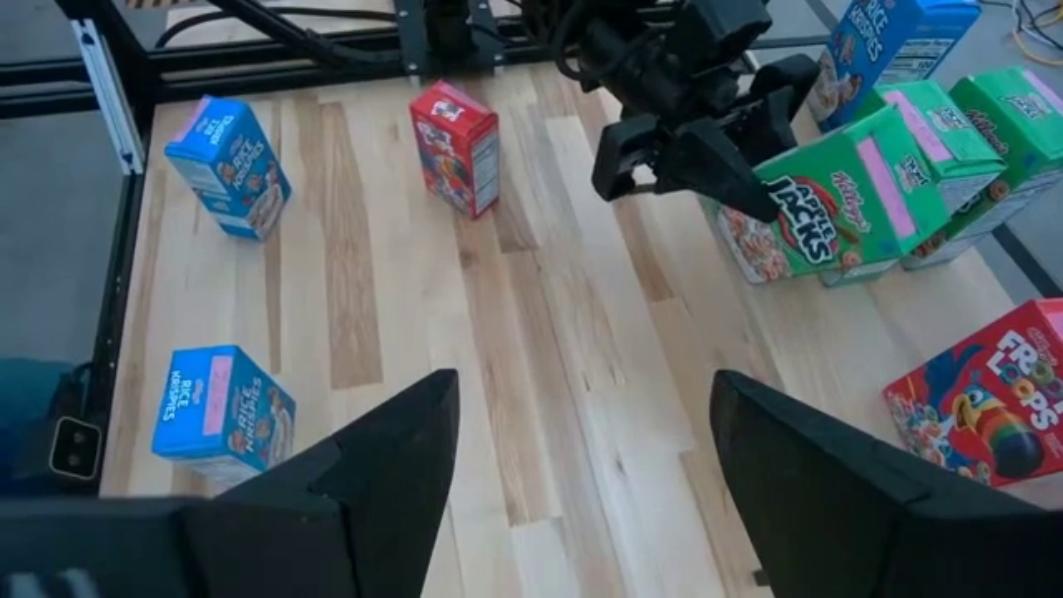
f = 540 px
To retreat from the green box @ (1005,100), should a gripper at the image's centre head right or left in the picture?
left
Swinging the camera right or left: which one points it more at the blue box @ (894,35)?
right
